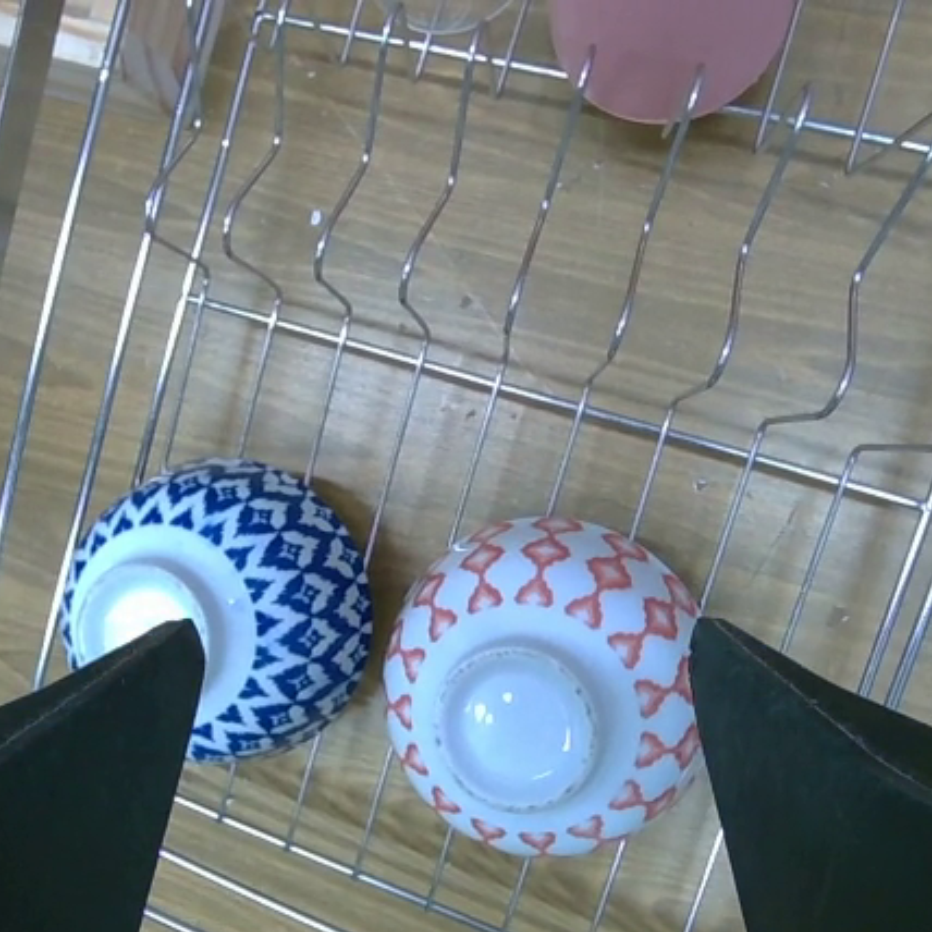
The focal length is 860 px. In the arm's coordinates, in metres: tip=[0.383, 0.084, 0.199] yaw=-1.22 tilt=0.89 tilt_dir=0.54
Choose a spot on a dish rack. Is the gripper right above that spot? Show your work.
Dish rack: at (419, 284)
Where the gripper would land: (541, 592)
Gap right in the picture ≈ -0.058 m
Gap up in the picture ≈ 0.116 m
Picture right, in the arm's axes = (cos(yaw), sin(yaw)) = (cos(-1.22), sin(-1.22)) = (0.344, -0.939)
Picture up, in the arm's axes = (-sin(yaw), cos(yaw)) = (0.939, 0.344)
Move = gap right · picture right + gap up · picture up = -0.058 · (0.344, -0.939) + 0.116 · (0.939, 0.344) = (0.089, 0.094) m
Target = tip + move = (0.383, 0.084) + (0.089, 0.094) = (0.472, 0.178) m
Distance to move = √(0.089² + 0.094²) = 0.129 m
Lined up (within 0.02 m)? 0.129 ≥ 0.02, so no
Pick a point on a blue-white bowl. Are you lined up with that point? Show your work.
Blue-white bowl: at (231, 545)
Where the gripper would land: (541, 592)
Gap right in the picture ≈ -0.102 m
Gap up in the picture ≈ 0.014 m
Picture right, in the arm's axes = (cos(yaw), sin(yaw)) = (cos(-1.22), sin(-1.22)) = (0.344, -0.939)
Picture up, in the arm's axes = (-sin(yaw), cos(yaw)) = (0.939, 0.344)
Move = gap right · picture right + gap up · picture up = -0.102 · (0.344, -0.939) + 0.014 · (0.939, 0.344) = (-0.022, 0.101) m
Target = tip + move = (0.383, 0.084) + (-0.022, 0.101) = (0.361, 0.185) m
Distance to move = √((-0.022)² + 0.101²) = 0.103 m
Lined up (within 0.02 m)? 0.103 ≥ 0.02, so no
